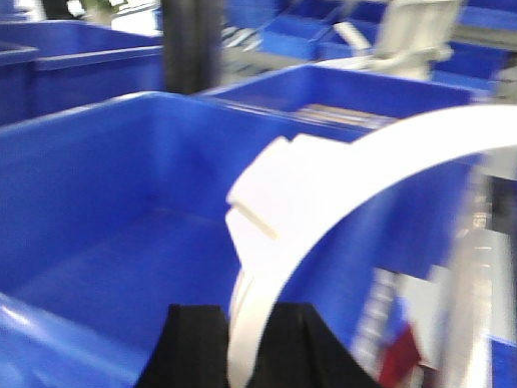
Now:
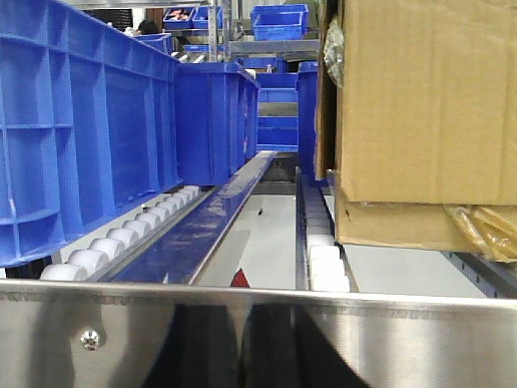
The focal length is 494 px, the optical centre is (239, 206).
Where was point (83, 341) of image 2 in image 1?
out of view
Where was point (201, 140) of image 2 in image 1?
[403, 242]
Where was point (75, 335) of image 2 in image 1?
out of view
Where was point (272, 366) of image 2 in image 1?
on the gripper
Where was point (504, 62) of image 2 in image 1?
out of view
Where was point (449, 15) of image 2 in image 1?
out of view
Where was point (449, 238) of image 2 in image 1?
out of view
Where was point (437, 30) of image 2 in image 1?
out of view
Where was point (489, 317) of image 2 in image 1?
out of view
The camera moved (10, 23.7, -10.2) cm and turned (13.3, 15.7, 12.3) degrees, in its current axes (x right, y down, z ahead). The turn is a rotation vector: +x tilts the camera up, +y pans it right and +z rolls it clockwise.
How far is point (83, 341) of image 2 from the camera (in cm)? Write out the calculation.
In image 1: out of view, so can't triangulate
Estimated depth ≈ 20.9 cm
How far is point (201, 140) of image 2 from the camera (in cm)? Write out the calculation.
In image 1: (403, 242)
Lens distortion: small
With the camera's turn undone = (403, 242) rotated by (-13.3, -15.7, -12.3) degrees = (282, 334)
Parallax in y = 334 - 140 = 194 px
Pixels from centre = 334 - 206 = 128 px
Depth = (focal length × move down - pixels from centre × move ahead) / parallax = (494 × 23.7 - 128 × (-10.2)) / 194 = (11707.8 - (-1305.6)) / 194 = 13013.4 / 194 = 67.1 cm
